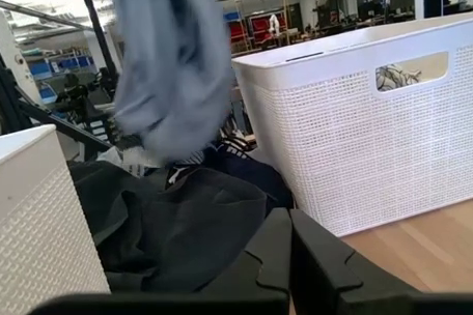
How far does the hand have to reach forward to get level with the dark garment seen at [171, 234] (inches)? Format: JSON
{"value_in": 9.0}
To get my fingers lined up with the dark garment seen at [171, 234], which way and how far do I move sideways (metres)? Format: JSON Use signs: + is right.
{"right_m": -0.104}
